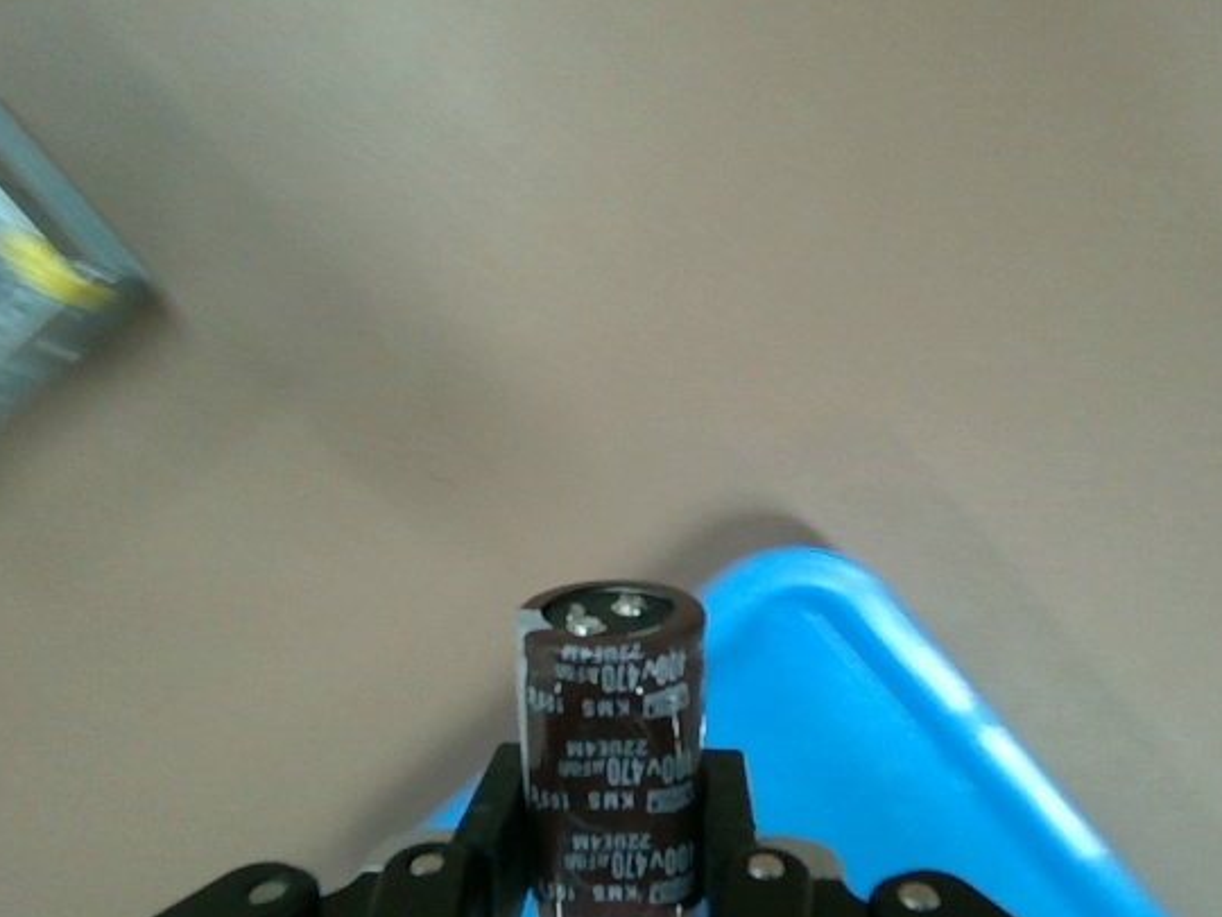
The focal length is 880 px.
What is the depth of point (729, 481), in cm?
31.8
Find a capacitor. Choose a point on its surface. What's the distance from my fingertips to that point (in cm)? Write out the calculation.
Where the fingertips would meet: pixel (617, 828), depth ≈ 16.4 cm
Capacitor: pixel (612, 782), depth ≈ 13.4 cm
Ahead = object depth − fingertip depth = 13.4 − 16.4 = -3.0 cm
Right of the fingertips ≈ 0.1 cm
Down from the fingertips ≈ -1.9 cm
Total distance = √(ahead² + right² + down²) = √((-3.0)² + 0.1² + (-1.9)²) = 3.6 cm
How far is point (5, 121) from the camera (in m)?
0.297
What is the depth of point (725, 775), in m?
0.148
